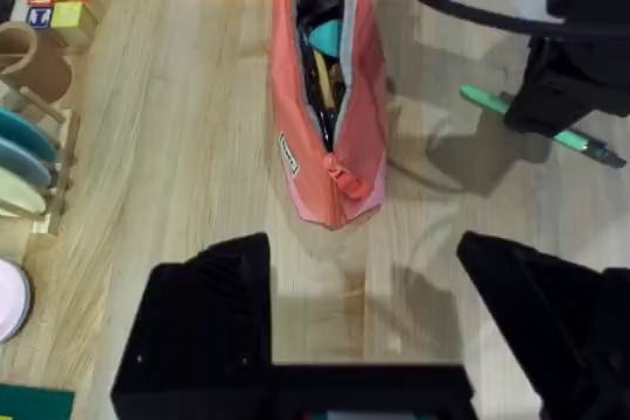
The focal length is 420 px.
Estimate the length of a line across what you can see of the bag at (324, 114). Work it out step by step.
Physical size ~ 8.8 cm
Edges: (275, 114), (385, 114)
Size in the image = 385 - 275 = 110 px
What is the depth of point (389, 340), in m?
0.348
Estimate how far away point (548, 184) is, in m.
0.365
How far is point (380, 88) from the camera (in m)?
0.336
